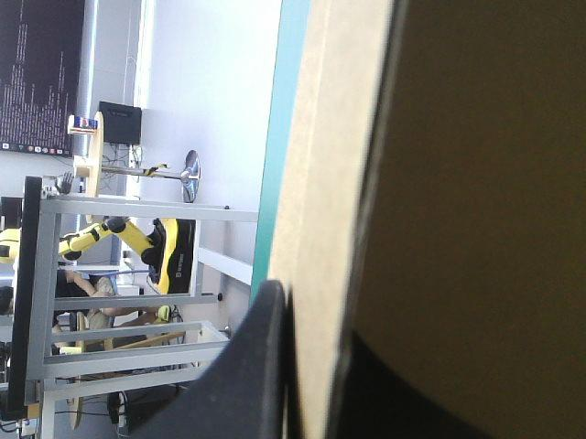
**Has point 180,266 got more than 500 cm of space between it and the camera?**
No.

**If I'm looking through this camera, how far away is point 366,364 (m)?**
0.078 m.

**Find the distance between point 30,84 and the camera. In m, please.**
3.768 m.

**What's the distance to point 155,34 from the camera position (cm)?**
373.9 cm.

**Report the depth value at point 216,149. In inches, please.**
103.5 in.

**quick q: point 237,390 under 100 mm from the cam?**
Yes.

